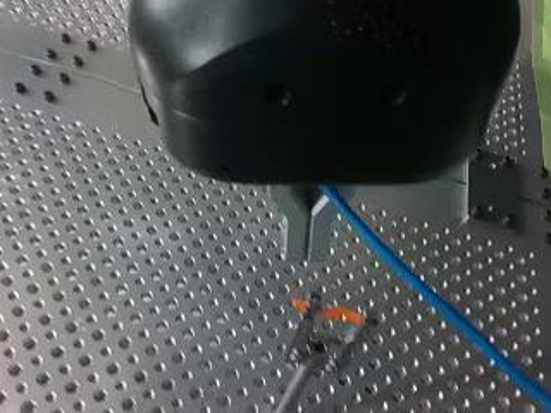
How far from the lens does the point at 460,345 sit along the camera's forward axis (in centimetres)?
41.4

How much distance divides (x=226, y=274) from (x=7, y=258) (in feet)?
0.547

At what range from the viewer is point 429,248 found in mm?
469

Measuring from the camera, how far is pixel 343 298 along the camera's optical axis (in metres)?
0.428

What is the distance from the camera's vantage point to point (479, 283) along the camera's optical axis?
1.496 feet

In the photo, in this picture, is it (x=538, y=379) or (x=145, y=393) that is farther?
(x=538, y=379)

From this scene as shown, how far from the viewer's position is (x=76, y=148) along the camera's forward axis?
0.476 m

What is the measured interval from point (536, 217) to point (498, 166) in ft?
0.217

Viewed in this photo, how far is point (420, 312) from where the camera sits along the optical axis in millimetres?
426

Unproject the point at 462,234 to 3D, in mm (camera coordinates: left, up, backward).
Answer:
(-172, -26, -485)

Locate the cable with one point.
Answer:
(436, 305)

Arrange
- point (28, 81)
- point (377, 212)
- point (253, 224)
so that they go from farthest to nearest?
1. point (28, 81)
2. point (377, 212)
3. point (253, 224)

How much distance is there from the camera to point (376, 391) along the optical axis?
37.9 centimetres

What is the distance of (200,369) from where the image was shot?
0.373 m

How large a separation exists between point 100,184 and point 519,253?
0.381 metres

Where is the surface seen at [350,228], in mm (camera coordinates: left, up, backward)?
(-67, -19, -469)

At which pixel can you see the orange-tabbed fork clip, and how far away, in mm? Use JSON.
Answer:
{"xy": [324, 315], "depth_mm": 411}

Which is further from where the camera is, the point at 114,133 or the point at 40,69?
the point at 40,69

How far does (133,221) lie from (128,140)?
95mm
